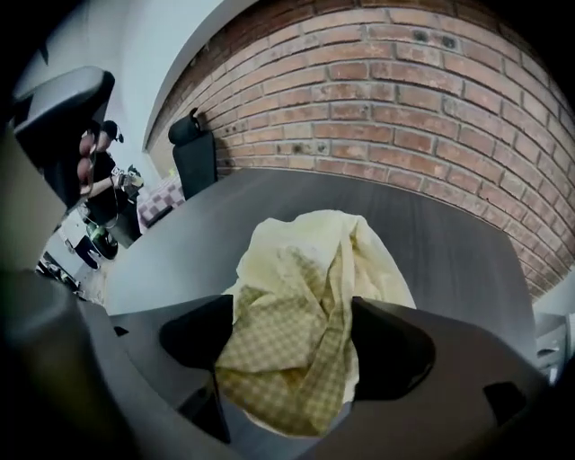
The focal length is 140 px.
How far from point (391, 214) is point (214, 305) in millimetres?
355

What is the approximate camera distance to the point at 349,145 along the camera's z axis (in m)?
0.350

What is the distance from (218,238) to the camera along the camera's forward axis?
294mm

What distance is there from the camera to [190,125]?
506 millimetres

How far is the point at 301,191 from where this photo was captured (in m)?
0.388

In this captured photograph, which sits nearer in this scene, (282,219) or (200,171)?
(282,219)

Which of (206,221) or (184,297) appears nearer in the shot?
(184,297)

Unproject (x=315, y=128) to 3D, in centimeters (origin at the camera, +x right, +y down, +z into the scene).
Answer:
(8.8, -33.0, 37.0)

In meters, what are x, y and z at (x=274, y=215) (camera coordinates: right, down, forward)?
(-0.033, -0.040, 0.325)

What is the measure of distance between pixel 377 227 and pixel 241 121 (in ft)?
2.184

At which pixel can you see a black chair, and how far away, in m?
(193,154), 0.638 m

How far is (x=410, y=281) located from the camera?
0.529 ft

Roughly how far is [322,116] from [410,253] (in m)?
0.428

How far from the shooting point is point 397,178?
324 millimetres

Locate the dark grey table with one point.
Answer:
[449,243]

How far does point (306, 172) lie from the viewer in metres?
0.485

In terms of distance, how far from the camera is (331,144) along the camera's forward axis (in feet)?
1.244

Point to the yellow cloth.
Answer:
(301, 297)

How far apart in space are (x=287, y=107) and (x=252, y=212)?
1.245 feet

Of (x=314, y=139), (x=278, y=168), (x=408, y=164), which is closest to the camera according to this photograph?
(x=408, y=164)
